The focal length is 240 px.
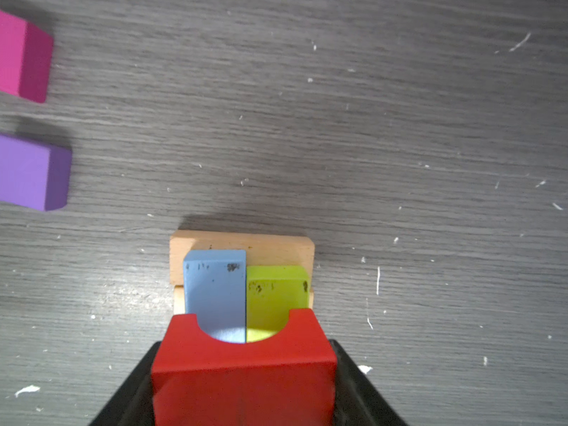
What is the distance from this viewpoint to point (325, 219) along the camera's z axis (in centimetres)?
14.0

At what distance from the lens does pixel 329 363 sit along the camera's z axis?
0.08 m

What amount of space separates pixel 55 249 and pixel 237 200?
0.346ft

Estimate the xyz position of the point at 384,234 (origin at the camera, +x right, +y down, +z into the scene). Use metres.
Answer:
(0.057, 0.012, 0.148)

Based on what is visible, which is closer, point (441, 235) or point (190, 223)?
point (190, 223)

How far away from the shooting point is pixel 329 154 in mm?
134

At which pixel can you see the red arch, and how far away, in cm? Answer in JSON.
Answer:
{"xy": [244, 383], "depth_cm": 7.5}

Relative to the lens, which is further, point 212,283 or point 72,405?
point 72,405

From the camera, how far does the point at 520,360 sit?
179 millimetres

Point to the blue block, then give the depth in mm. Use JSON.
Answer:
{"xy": [214, 284], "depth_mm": 105}

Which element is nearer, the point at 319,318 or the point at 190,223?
the point at 190,223

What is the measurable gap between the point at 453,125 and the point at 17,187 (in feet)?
0.73

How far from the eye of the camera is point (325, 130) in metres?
0.13

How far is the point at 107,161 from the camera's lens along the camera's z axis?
114 mm

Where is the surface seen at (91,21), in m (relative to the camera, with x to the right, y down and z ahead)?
(-0.093, -0.087, 0.103)

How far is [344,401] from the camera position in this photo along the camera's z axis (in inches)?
2.98

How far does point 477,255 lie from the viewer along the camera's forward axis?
160 mm

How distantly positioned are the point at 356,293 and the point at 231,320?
0.261 ft

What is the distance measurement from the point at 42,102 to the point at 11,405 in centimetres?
17.7
